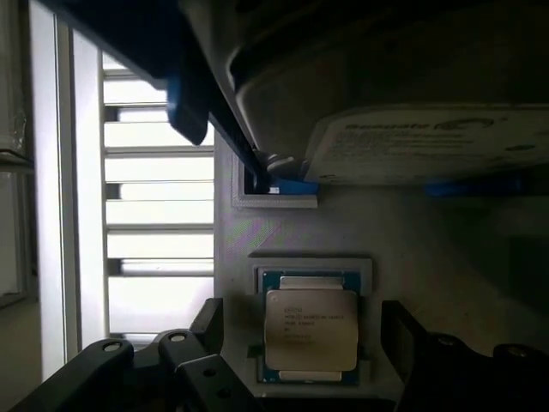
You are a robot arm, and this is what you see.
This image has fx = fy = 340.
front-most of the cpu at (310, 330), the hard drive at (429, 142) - the hard drive
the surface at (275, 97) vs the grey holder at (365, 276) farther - the grey holder at (365, 276)
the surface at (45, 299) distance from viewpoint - 0.177 m
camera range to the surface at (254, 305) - 0.167 m
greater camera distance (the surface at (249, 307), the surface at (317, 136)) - the surface at (249, 307)
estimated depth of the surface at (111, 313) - 0.179 m
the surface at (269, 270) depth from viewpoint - 0.157 m
